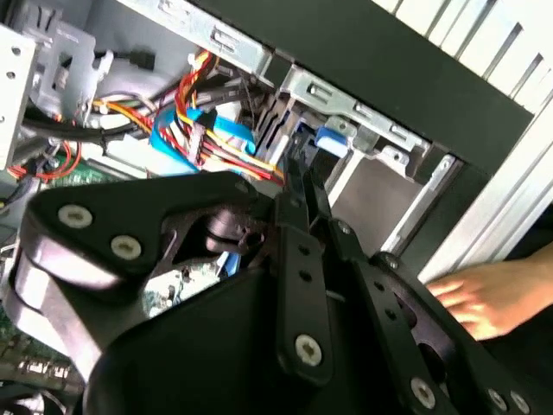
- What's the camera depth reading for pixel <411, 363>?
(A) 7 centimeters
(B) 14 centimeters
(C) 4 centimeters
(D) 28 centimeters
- A
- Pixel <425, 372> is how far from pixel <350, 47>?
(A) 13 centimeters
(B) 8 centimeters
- A
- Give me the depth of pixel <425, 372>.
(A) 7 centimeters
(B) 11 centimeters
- A
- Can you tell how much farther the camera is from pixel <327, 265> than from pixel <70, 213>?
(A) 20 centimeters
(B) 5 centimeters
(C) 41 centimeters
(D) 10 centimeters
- B
